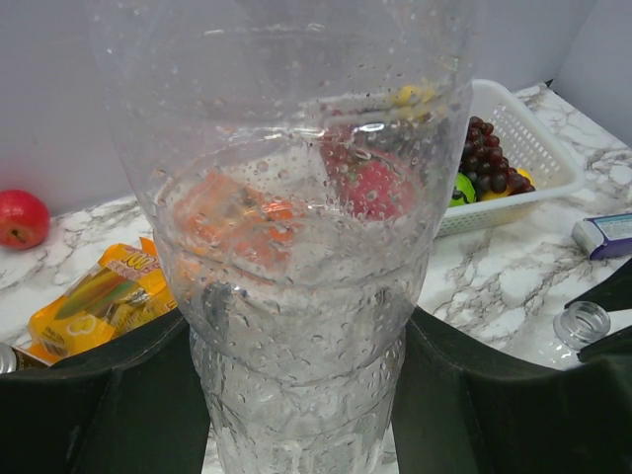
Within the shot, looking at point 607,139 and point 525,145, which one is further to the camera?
point 607,139

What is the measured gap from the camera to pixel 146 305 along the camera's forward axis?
402 mm

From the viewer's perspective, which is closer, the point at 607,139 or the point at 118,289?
the point at 118,289

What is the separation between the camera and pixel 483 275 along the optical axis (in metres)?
0.535

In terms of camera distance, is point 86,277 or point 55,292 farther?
point 55,292

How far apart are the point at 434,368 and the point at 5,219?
2.002 feet

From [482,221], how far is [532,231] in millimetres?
100

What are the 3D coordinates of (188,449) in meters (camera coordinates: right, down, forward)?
(-0.036, 0.057, 0.106)

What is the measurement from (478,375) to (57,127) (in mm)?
587

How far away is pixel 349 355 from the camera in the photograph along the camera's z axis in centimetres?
6.7

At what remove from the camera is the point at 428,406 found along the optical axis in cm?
8.5

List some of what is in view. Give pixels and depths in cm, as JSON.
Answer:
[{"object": "basket", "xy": [534, 148], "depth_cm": 57.2}]

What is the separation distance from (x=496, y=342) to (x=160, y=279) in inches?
15.87

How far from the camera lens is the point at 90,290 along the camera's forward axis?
1.385 feet

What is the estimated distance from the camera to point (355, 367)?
0.227 ft

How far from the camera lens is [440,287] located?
20.53 inches

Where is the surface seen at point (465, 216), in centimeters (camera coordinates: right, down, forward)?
(19.4, -3.3, 51.0)

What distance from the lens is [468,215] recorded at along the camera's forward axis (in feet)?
1.667
